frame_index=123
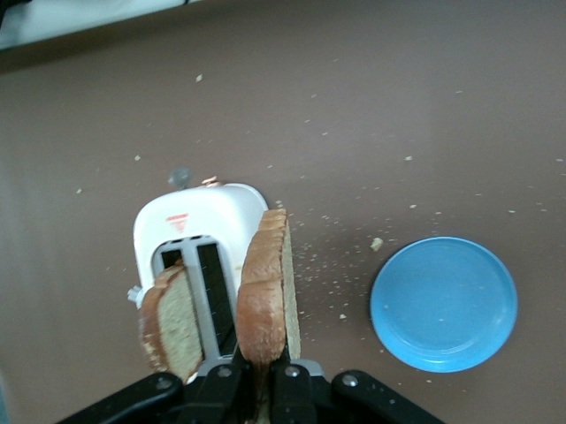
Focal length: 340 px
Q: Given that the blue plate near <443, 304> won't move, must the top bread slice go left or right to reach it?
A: right
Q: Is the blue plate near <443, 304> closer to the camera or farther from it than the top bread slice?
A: farther
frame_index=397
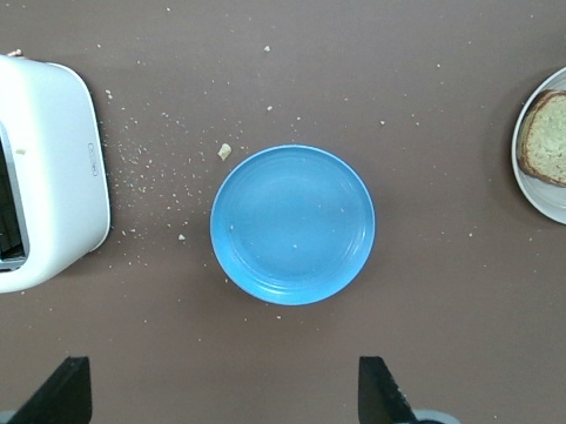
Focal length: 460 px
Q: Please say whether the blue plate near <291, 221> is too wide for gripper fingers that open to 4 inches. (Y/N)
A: Y
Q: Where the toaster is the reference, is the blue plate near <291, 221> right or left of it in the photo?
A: right
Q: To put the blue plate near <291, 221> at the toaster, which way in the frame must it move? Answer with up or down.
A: up
